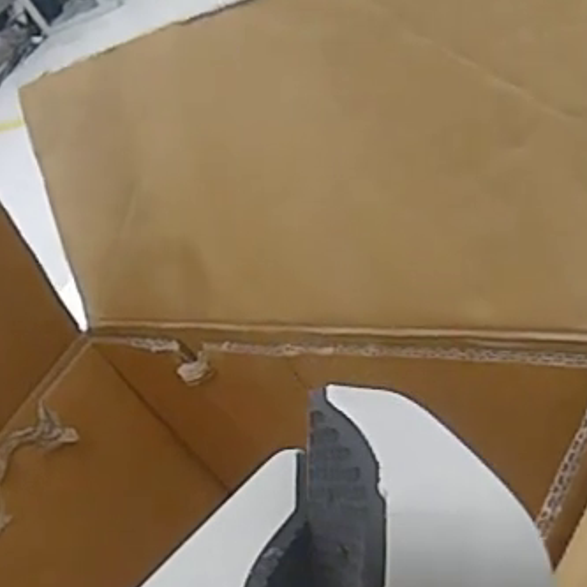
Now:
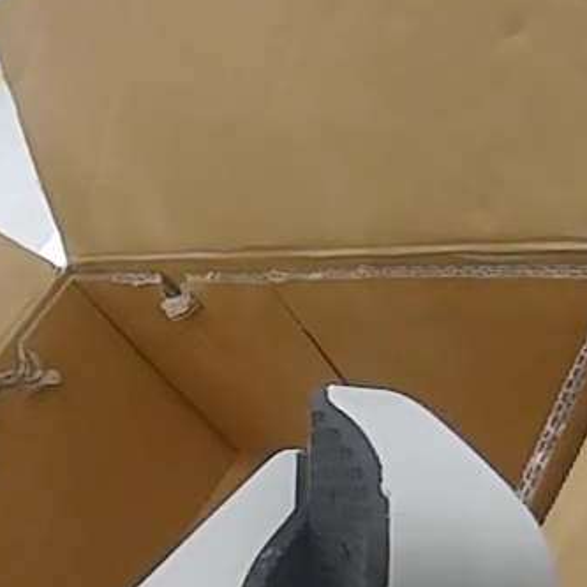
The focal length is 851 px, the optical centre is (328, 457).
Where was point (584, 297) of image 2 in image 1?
[579, 383]
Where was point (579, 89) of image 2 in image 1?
[574, 197]
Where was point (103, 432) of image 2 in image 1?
[115, 487]
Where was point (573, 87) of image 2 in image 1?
[569, 195]
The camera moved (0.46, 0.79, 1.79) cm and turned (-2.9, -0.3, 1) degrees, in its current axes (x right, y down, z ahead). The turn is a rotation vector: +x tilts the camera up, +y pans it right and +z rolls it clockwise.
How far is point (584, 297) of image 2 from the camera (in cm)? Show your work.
Same point in image 1: (579, 383)
Lens distortion: small
Corrected for the turn = (579, 383) rotated by (2.9, 0.3, -1) degrees = (584, 335)
Shift in y = 335 − 297 = 38 px
Pixels from centre = 335 − 457 = -122 px
Depth = (focal length × move down − pixels from centre × move ahead) / shift = (851 × 0.79 − (-122) × 1.79) / 38 = (672.29 − (-218.38)) / 38 = 890.67 / 38 = 23.4 cm
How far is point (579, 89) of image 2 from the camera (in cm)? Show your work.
Same point in image 1: (574, 197)
Lens distortion: too large to triangulate
Estimated depth ≈ 20.8 cm
